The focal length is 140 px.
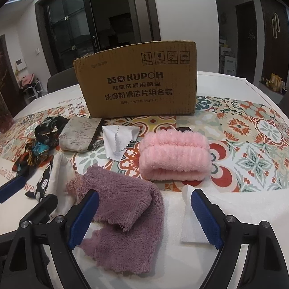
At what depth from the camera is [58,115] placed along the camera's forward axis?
0.396 meters

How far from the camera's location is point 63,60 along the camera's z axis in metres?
1.434

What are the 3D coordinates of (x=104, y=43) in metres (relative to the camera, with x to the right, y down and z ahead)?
(-1.091, -2.848, 2.954)

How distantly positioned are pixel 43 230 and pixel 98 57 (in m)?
0.256

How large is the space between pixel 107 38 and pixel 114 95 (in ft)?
13.020

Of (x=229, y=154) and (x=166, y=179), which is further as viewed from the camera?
(x=229, y=154)

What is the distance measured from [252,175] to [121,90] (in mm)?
270

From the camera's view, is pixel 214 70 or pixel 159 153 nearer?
pixel 159 153

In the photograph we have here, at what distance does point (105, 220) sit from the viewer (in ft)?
0.415

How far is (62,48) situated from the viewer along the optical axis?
1.288 metres

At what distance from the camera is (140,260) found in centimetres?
8.7

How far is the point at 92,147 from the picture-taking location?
0.238 meters

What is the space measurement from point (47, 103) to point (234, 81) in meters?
0.886

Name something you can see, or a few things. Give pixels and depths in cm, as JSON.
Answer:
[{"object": "cardboard box", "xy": [138, 80], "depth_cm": 23.0}, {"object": "purple towel", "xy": [120, 213], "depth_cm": 11.4}]

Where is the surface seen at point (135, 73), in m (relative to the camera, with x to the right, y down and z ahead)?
(-0.017, -0.127, 0.221)

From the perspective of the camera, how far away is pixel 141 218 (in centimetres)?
12.2

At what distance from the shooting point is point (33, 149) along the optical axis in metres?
0.213

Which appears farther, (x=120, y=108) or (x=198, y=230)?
(x=120, y=108)
